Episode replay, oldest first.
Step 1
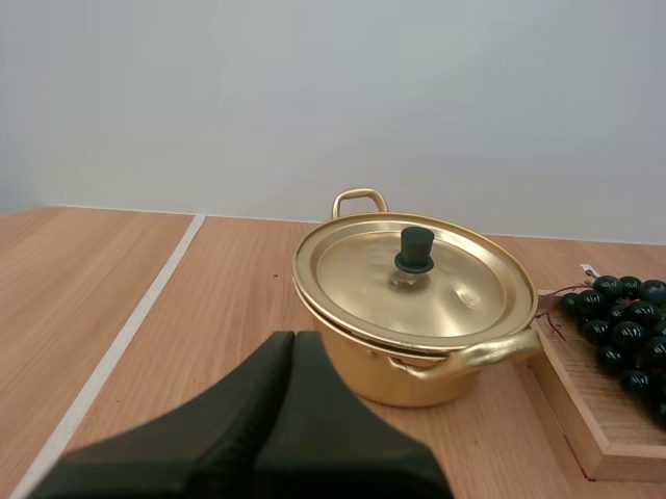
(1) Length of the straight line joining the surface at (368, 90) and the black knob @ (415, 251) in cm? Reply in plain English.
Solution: distance from the surface at (368, 90) to the black knob @ (415, 251) is roughly 22 centimetres
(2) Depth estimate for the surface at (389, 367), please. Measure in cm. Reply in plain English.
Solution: Looking through the camera, the surface at (389, 367) is about 24 centimetres away.
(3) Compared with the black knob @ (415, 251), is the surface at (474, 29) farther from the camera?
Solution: Yes.
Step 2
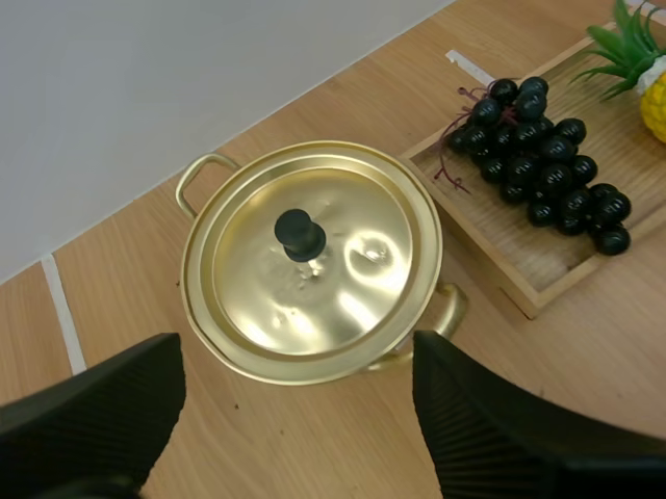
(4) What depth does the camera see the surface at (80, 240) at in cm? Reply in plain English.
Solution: The camera sees the surface at (80, 240) at a depth of 40 centimetres.
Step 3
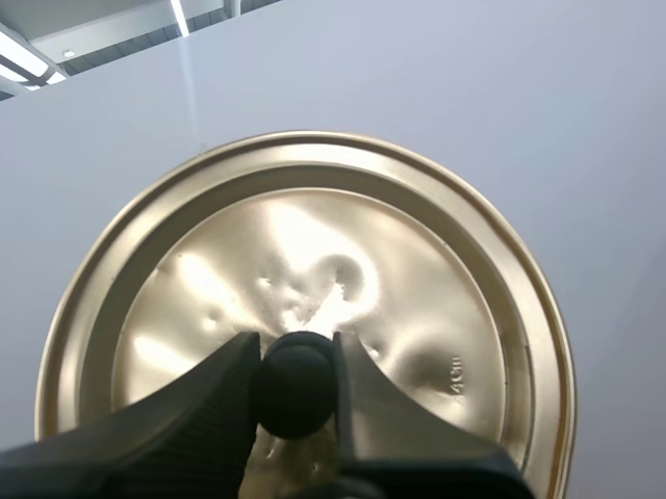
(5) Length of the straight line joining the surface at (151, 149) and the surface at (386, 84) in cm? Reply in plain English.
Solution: The vector from the surface at (151, 149) to the surface at (386, 84) has a length of 26 centimetres.
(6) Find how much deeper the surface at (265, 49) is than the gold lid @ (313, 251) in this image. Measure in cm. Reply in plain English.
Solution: Behind the gold lid @ (313, 251), at a greater camera distance, sits the surface at (265, 49), by 30 centimetres.
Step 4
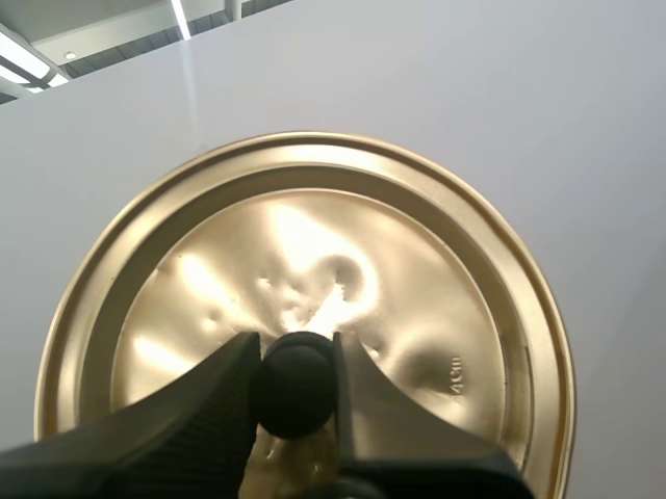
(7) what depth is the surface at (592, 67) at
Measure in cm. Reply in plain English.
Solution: From where the picture was taken, the surface at (592, 67) is about 45 centimetres away.
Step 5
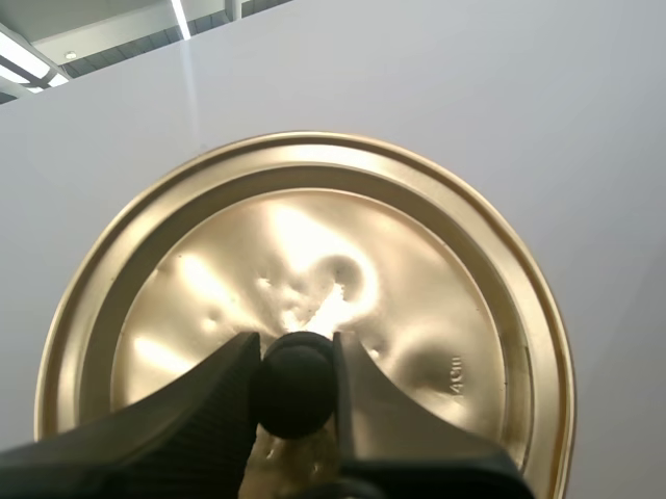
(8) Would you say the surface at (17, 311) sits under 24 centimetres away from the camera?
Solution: No.
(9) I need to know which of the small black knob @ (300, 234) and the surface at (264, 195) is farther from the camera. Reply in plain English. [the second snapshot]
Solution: Out of the small black knob @ (300, 234) and the surface at (264, 195), the one further from the camera is the surface at (264, 195).
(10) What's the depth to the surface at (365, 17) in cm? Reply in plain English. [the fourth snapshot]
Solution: The surface at (365, 17) has a depth from the camera of 46 centimetres.
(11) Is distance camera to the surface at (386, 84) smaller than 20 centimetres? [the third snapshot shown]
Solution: No.
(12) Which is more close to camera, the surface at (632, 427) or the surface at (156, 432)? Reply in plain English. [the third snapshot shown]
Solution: Of the surface at (632, 427) and the surface at (156, 432), the lower depth value goes to the surface at (156, 432).
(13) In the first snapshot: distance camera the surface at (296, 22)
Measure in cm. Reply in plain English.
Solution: From the lens, the surface at (296, 22) is about 38 centimetres away.
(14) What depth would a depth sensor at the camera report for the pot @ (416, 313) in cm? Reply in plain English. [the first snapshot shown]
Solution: The z-distance from the camera to the pot @ (416, 313) is 25 centimetres.
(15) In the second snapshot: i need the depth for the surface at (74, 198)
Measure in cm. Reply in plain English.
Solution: The surface at (74, 198) has a depth from the camera of 37 centimetres.
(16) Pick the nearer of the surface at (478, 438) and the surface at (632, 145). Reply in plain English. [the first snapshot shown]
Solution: Comparing the surface at (478, 438) with the surface at (632, 145), the nearer to the camera is the surface at (478, 438).
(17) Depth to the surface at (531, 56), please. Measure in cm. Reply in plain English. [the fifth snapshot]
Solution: Measured from the camera, the surface at (531, 56) is 45 centimetres away.
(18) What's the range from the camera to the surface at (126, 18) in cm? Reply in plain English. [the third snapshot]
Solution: The distance between the lens and the surface at (126, 18) is 70 centimetres.
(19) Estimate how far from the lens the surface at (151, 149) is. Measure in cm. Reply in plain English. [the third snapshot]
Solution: The depth of the surface at (151, 149) is 42 centimetres.
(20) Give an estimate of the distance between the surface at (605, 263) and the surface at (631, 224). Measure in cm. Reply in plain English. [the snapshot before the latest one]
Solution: The vector from the surface at (605, 263) to the surface at (631, 224) has a length of 5 centimetres.
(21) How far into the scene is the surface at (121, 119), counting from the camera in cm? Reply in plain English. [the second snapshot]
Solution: The image puts the surface at (121, 119) at a depth of 34 centimetres.
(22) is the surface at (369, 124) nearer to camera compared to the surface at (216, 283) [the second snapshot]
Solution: No.
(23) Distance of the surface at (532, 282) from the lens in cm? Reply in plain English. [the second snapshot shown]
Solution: The surface at (532, 282) has a depth from the camera of 28 centimetres.
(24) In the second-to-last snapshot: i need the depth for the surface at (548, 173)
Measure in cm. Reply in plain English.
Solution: In camera coordinates, the surface at (548, 173) has a depth of 43 centimetres.
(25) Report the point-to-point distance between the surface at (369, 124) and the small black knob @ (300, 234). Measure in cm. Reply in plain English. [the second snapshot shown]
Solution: Straight-line distance, the surface at (369, 124) to the small black knob @ (300, 234): 20 centimetres.
